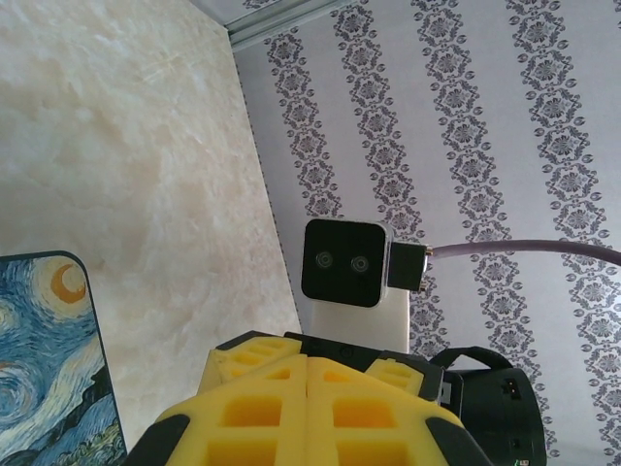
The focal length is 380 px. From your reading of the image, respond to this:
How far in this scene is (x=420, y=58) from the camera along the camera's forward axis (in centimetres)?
64.2

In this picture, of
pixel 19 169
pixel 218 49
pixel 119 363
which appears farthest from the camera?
pixel 218 49

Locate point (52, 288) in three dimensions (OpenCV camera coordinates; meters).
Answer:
(-0.123, 0.026, 0.186)

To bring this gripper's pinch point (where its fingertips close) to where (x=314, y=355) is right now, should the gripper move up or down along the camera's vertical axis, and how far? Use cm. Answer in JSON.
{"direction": "down", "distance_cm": 2.2}

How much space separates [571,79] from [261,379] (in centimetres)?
70.6

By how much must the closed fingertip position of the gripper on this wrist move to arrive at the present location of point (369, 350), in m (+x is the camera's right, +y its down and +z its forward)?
(0.029, 0.018, 0.081)

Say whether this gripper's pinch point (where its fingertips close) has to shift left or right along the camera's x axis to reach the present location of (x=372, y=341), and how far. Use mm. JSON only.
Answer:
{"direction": "right", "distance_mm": 32}

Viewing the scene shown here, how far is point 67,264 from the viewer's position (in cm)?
19.6

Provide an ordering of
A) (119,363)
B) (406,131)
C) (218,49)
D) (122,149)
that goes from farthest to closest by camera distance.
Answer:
(406,131)
(218,49)
(122,149)
(119,363)

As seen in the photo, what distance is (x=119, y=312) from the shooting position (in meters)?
0.313

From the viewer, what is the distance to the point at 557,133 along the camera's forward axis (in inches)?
23.26

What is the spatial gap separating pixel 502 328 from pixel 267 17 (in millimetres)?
687

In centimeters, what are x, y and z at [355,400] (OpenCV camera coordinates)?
(1.0, 3.0, 7.1)

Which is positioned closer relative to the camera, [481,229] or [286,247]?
[481,229]

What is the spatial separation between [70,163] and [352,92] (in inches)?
20.11

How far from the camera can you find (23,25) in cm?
28.7

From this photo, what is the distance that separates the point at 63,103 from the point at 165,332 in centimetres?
21.5

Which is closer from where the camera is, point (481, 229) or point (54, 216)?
point (54, 216)

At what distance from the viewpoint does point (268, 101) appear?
0.729 meters

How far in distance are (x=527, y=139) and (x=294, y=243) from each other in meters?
0.432

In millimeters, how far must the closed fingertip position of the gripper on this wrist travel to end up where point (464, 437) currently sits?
43

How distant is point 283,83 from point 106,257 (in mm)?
522

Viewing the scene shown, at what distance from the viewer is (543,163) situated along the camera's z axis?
0.601 metres

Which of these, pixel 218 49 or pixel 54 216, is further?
pixel 218 49

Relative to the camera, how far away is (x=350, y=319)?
188mm

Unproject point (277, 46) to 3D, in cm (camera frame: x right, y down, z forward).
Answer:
(-4.9, -35.7, 71.3)

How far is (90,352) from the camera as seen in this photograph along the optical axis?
19.7cm
